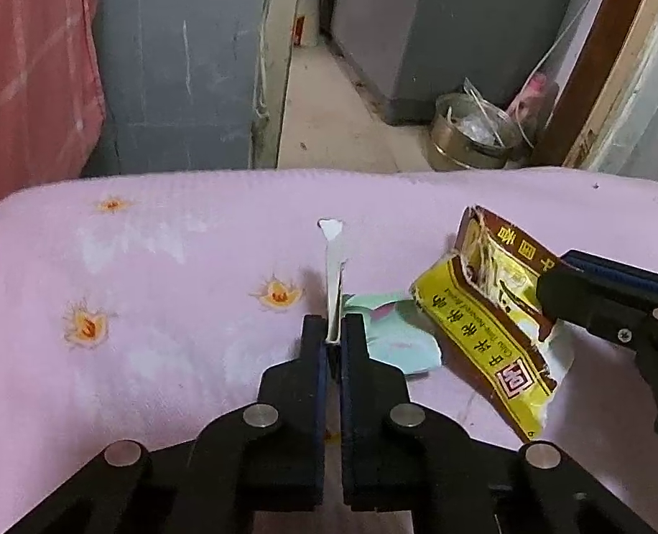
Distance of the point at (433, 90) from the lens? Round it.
~107 centimetres.
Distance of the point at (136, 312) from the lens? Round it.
~13 centimetres.
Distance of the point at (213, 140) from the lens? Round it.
~62 centimetres.
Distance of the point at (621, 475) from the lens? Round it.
~11 centimetres.
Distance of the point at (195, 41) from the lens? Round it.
~49 centimetres.
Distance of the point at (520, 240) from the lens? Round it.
~15 centimetres.
